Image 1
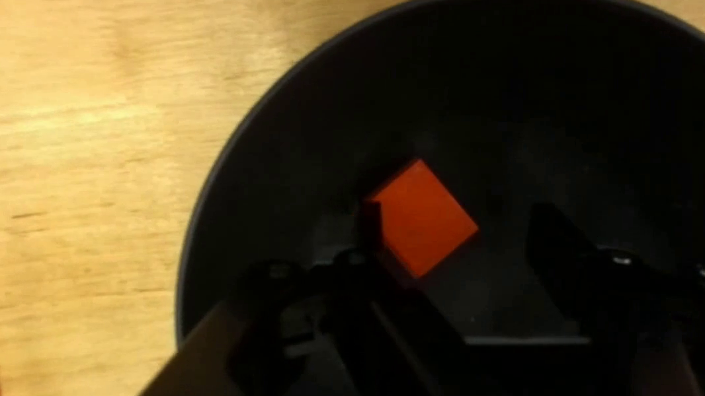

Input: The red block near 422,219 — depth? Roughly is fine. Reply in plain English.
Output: Estimated at 7 inches.
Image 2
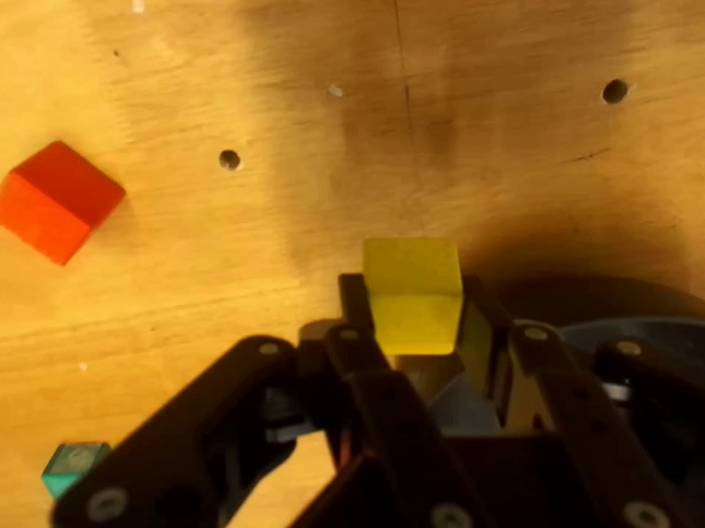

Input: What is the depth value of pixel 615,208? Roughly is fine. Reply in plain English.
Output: It's about 10 inches away.
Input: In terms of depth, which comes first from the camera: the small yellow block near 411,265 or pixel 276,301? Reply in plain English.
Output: That's the small yellow block near 411,265.
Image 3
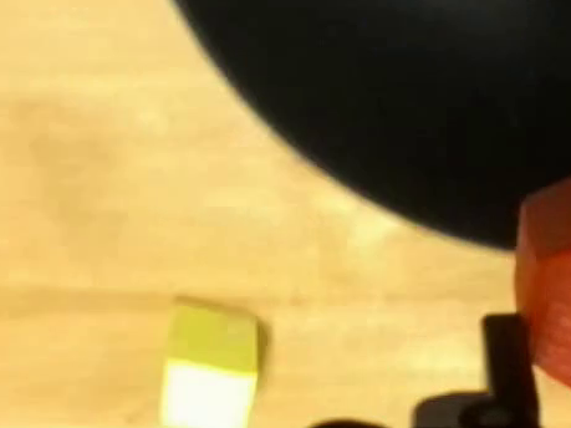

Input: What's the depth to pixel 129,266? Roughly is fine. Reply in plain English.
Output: Its depth is about 13 inches.
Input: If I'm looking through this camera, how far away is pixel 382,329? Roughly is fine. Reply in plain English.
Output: Around 13 inches.
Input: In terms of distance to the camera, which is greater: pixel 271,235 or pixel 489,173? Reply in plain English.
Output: Pixel 271,235 is further away.
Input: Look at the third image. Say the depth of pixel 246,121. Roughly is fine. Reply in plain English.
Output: 11 inches from the camera.
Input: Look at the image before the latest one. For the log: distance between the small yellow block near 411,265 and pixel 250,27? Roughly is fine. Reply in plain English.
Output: Roughly 5 inches in a straight line.
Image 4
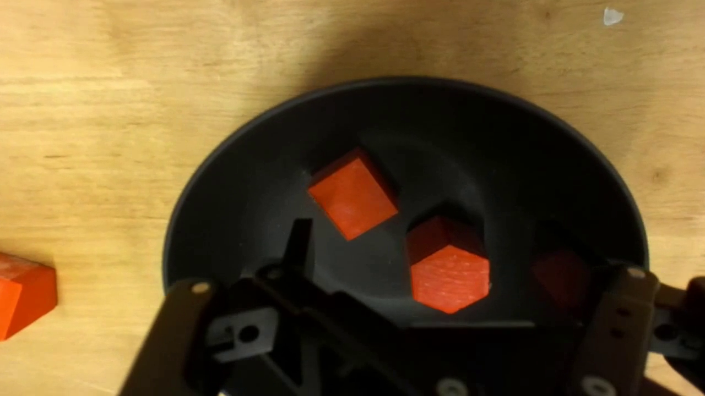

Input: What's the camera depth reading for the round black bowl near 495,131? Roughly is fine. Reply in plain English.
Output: Somewhere near 6 inches.
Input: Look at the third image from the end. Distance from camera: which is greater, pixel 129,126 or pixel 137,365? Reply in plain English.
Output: That would be pixel 137,365.
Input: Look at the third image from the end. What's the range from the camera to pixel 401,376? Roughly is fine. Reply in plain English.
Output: Approximately 4 inches.
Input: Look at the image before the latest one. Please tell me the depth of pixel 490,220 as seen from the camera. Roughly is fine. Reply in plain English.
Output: Close to 8 inches.
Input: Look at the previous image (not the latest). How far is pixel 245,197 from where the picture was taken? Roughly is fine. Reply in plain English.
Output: I'd say 12 inches.
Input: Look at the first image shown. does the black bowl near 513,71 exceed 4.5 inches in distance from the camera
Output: Yep
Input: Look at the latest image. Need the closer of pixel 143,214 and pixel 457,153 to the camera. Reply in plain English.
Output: Pixel 457,153, I think.
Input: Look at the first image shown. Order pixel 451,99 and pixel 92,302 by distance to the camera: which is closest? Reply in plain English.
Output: That would be pixel 451,99.
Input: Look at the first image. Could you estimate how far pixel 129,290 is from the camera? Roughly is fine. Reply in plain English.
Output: It's about 8 inches away.
